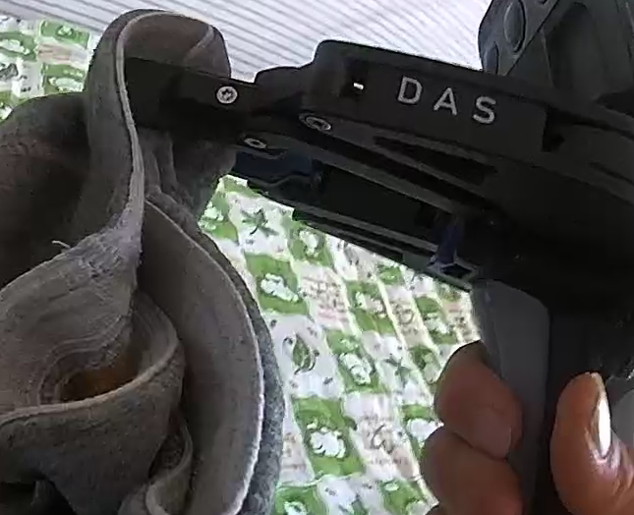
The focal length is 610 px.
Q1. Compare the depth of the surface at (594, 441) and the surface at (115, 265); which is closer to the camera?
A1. the surface at (115, 265)

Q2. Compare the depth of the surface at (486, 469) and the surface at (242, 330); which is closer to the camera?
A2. the surface at (242, 330)

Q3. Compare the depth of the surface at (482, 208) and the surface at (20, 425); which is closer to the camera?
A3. the surface at (20, 425)

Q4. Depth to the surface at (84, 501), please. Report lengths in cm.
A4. about 7.9 cm

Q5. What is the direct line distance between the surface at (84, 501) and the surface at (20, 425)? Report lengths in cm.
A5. about 1.6 cm

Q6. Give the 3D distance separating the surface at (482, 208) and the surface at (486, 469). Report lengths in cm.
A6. about 5.8 cm

